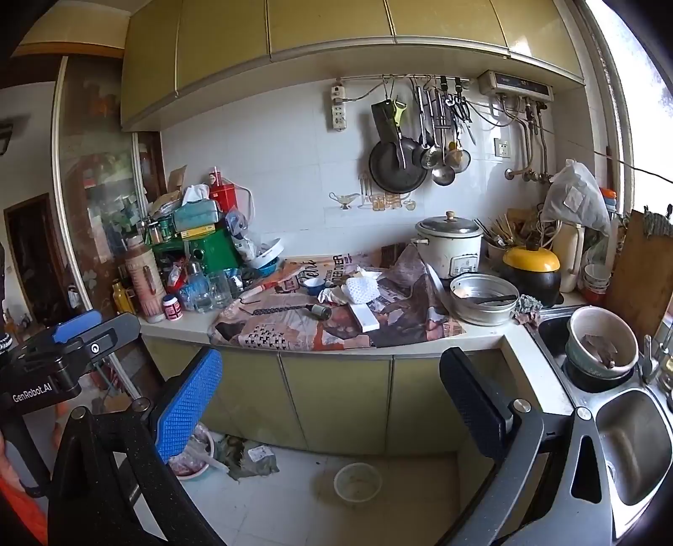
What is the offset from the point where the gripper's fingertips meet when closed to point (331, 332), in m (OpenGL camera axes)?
(0.006, -0.113, -0.553)

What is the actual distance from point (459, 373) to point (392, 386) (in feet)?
2.281

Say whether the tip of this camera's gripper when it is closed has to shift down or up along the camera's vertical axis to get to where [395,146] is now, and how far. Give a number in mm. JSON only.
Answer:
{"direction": "up", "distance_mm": 515}

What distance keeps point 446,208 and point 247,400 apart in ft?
3.626

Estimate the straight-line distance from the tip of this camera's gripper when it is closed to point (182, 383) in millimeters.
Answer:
75

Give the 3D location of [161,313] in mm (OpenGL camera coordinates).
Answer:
(-619, -135, -808)

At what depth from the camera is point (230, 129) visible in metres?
0.979

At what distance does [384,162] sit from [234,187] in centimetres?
67.2

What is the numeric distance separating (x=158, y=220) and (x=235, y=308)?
55.9cm

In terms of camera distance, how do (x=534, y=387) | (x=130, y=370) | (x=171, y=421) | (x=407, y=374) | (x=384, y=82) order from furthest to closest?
(x=130, y=370)
(x=384, y=82)
(x=407, y=374)
(x=534, y=387)
(x=171, y=421)

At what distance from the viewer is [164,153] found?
41.89 inches

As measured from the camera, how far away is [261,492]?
2.664 ft

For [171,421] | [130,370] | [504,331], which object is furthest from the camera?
[130,370]

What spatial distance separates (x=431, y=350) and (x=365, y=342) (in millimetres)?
177

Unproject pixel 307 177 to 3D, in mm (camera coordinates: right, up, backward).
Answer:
(-90, 417, -1029)

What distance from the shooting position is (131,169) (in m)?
0.925

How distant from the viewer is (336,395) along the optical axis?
2.508 ft

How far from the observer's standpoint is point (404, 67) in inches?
27.16

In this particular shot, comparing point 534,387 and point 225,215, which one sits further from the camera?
point 225,215

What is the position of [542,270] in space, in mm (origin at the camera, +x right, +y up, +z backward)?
(654, 20, -593)

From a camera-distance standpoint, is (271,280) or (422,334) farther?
(271,280)

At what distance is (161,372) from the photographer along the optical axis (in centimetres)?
93.3

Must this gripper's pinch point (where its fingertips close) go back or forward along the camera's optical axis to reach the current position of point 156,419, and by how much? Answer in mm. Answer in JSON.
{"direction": "back", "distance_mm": 68}

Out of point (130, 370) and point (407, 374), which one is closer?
point (407, 374)

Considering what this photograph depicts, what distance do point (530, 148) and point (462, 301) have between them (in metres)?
0.801

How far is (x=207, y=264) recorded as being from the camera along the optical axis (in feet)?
2.975

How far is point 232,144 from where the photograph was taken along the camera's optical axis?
1.008 m
